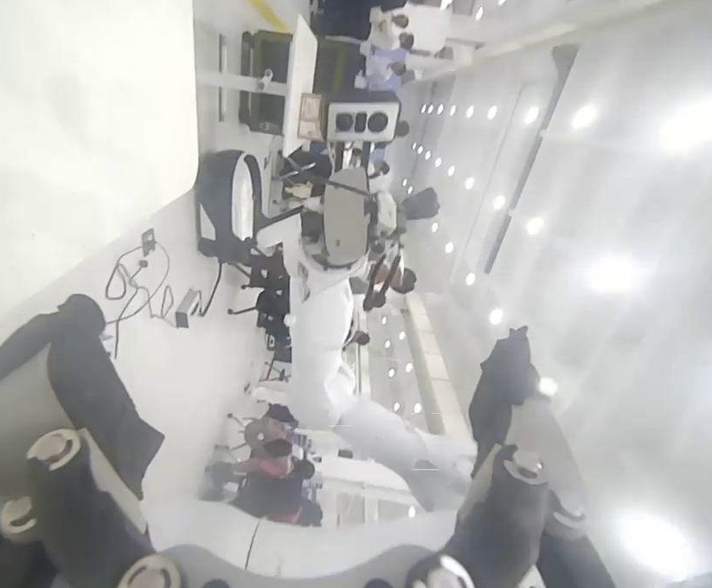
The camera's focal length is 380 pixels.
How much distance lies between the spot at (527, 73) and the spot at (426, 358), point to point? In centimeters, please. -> Just about 468.8 cm.
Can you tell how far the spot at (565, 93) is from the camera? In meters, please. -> Somewhere near 6.023 m.
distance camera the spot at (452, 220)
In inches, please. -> Roughly 299.5 in.
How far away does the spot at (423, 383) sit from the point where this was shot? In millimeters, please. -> The spot at (423, 383) sits about 6807 mm away.
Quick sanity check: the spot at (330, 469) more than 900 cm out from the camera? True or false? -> false
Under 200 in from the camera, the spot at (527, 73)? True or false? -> false
